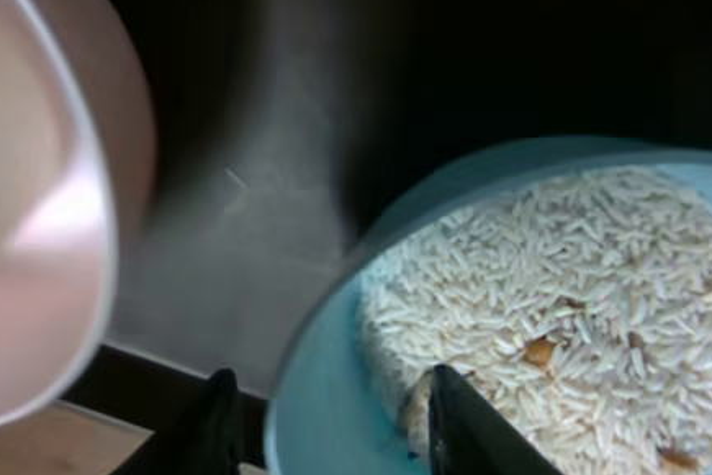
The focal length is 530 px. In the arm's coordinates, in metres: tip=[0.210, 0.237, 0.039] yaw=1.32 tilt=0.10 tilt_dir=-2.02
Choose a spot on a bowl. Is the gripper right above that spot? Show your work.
Bowl: at (346, 474)
Where the gripper would land: (341, 290)
Error right in the picture ≈ 0.003 m
Error up in the picture ≈ -0.035 m
Picture right, in the arm's axes = (cos(yaw), sin(yaw)) = (cos(1.32), sin(1.32)) = (0.248, 0.969)
Picture up, in the arm's axes = (-sin(yaw), cos(yaw)) = (-0.969, 0.248)
Move = error right × picture right + error up × picture up = 0.003 × (0.248, 0.969) + (-0.035) × (-0.969, 0.248) = (0.035, -0.006) m
Target = tip + move = (0.210, 0.237) + (0.035, -0.006) = (0.245, 0.231) m
Distance to move = √(0.035² + (-0.006)²) = 0.036 m
Lined up (within 0.02 m)? 0.036 ≥ 0.02, so no
